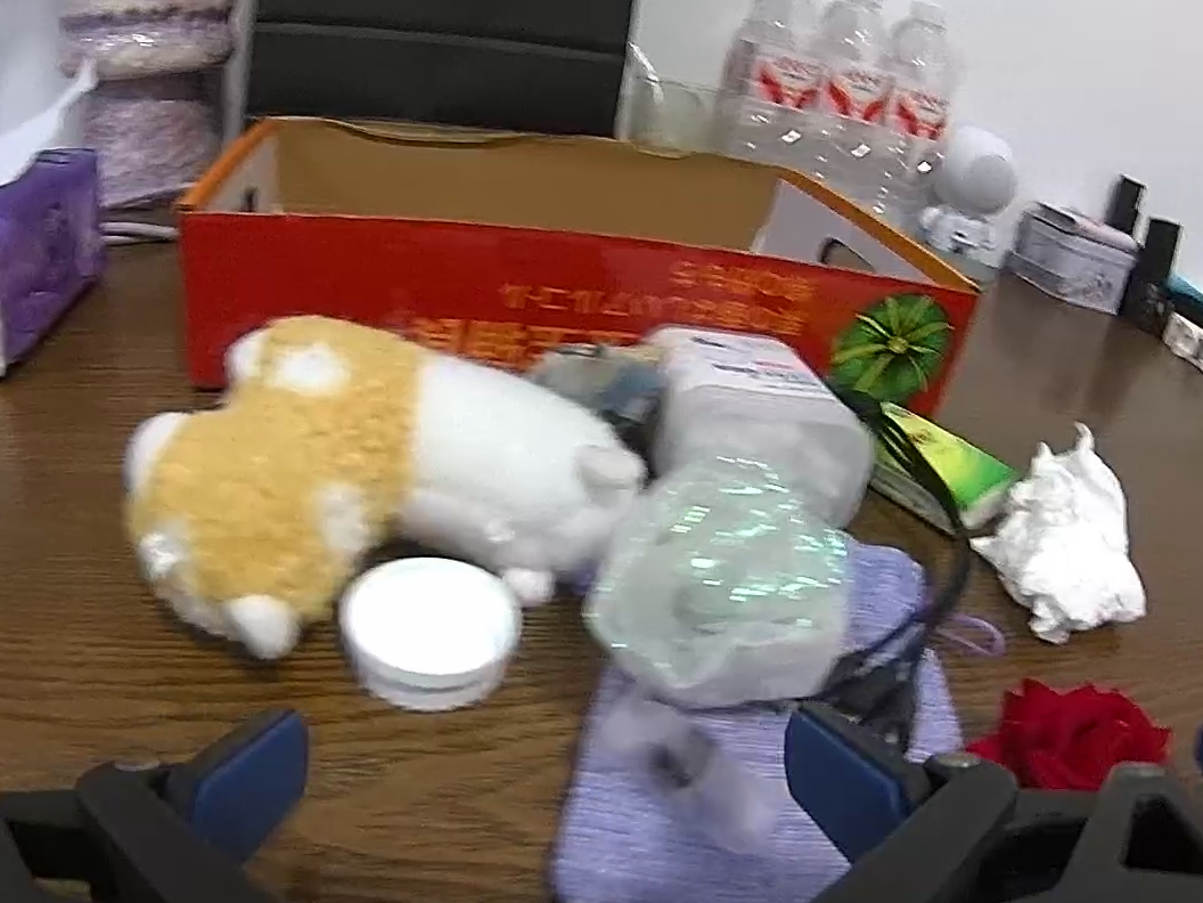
Q1. Suppose someone exchanges the positions of the lilac pouch and the white lid; where would the white lid sit relative to the lilac pouch in the photo, left or right? Format: JSON
A1. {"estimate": "right"}

Q2. Should I tell a person facing the camera to turn to their left from the lilac pouch to find the white lid? Format: JSON
A2. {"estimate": "no"}

Q3. Treated as a south-up map, would the white lid lie to the south of the lilac pouch? Format: JSON
A3. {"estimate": "yes"}

